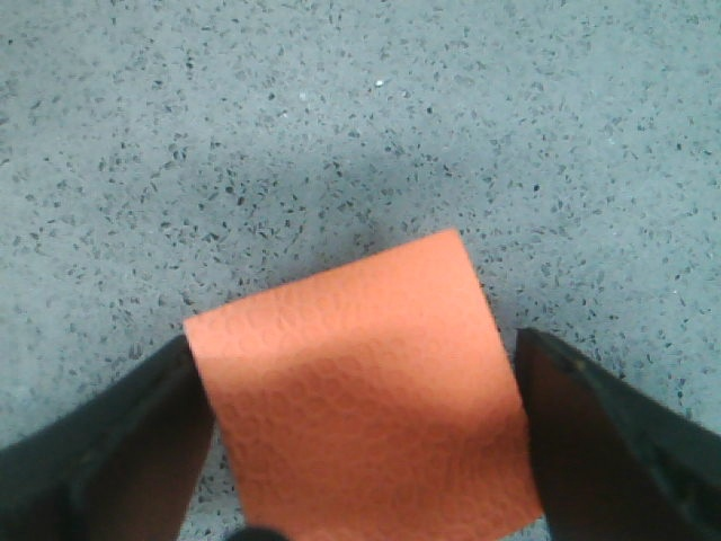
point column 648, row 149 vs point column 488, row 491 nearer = point column 488, row 491
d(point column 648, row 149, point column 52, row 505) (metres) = 0.207
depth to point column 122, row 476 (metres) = 0.080
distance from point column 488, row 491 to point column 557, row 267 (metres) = 0.099
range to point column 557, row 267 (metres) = 0.186
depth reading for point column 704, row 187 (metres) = 0.200
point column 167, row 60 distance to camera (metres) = 0.190
